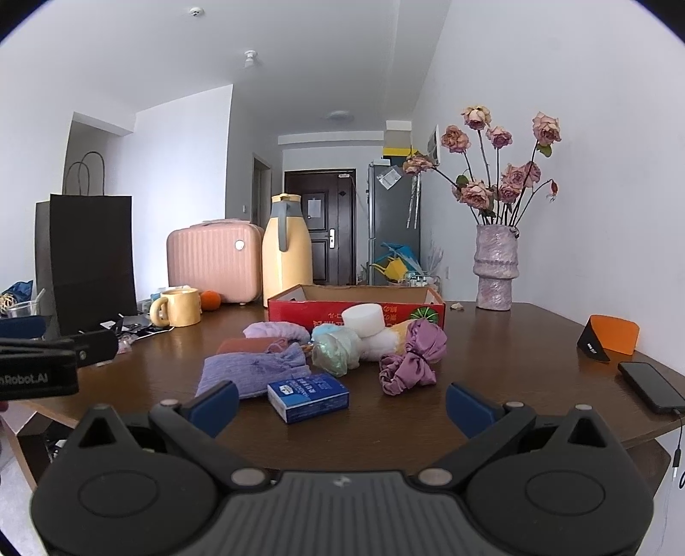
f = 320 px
Of pixel (434, 217) and pixel (528, 208), the one in front from the camera's view is pixel (528, 208).
The estimated depth of pixel (446, 79) from the camera is 1.8 m.
In the real scene, pixel (244, 272) and pixel (379, 184) are separated by 2.8 m, point to point.
Straight-line distance, pixel (434, 217) to pixel (528, 208): 1.7 m.
The distance from the camera to pixel (244, 272) is 0.9 m.
